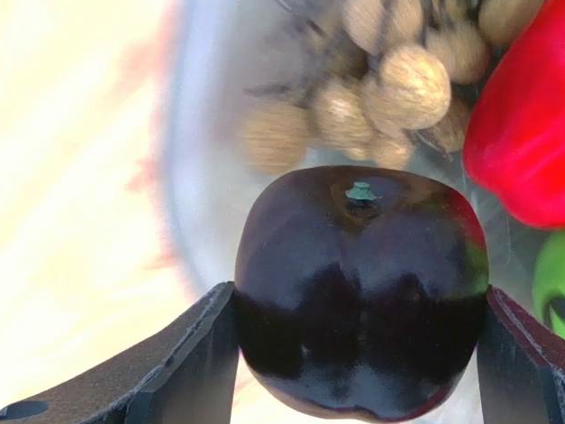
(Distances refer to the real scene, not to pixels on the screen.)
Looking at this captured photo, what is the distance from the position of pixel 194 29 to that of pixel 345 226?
8.45 inches

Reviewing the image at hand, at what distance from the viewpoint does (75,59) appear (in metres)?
0.33

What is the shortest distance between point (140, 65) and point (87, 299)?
134 millimetres

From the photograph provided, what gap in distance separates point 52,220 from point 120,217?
4.3cm

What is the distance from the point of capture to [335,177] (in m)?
0.13

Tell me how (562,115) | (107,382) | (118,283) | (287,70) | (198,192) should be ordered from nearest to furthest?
1. (107,382)
2. (562,115)
3. (287,70)
4. (198,192)
5. (118,283)

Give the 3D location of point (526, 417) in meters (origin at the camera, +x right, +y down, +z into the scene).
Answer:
(0.040, 0.033, 0.090)

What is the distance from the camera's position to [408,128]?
218 mm

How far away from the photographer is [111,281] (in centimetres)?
34.0

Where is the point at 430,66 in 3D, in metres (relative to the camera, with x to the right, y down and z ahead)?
(0.050, -0.049, 0.193)

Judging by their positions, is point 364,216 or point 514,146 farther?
point 514,146

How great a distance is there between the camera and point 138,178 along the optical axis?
32.5 cm

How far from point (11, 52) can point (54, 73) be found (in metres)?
0.03

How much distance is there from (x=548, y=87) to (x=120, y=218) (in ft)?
0.77

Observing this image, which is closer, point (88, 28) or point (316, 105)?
point (316, 105)

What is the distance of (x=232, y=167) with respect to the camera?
30.6 centimetres

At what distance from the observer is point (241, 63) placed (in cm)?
29.6

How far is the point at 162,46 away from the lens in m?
0.31

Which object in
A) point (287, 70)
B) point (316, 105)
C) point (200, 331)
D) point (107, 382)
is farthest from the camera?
point (287, 70)

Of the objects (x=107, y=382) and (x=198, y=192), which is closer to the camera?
(x=107, y=382)

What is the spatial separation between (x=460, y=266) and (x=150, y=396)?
67 mm

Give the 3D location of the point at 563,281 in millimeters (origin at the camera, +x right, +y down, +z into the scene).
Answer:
(100, 25, 196)

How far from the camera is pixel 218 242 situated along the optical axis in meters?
0.32
